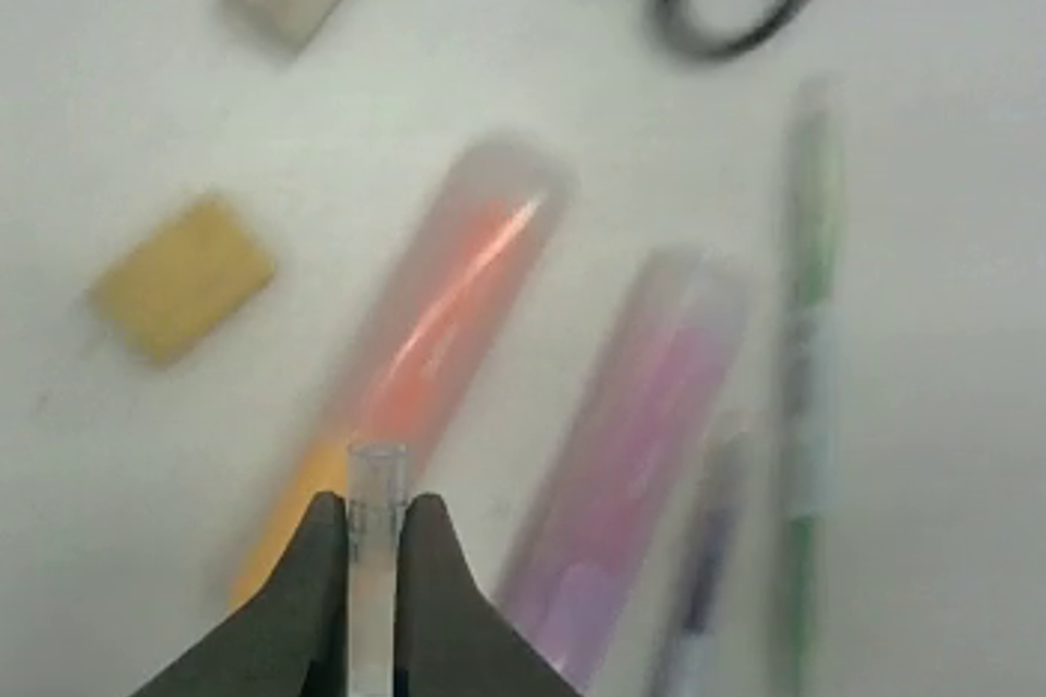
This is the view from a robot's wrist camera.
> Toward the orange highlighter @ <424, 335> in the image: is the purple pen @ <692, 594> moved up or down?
up
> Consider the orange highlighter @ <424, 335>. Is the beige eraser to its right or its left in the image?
left
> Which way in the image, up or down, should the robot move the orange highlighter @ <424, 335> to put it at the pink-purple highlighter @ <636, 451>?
down
